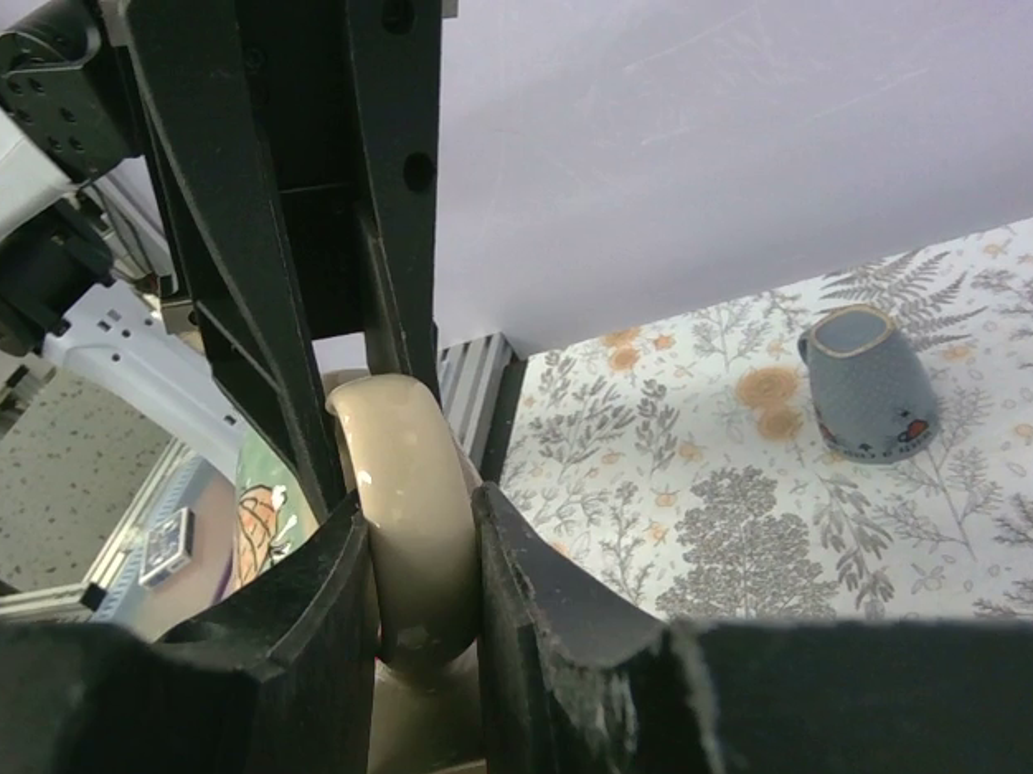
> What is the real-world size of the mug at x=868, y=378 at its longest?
10.1 cm
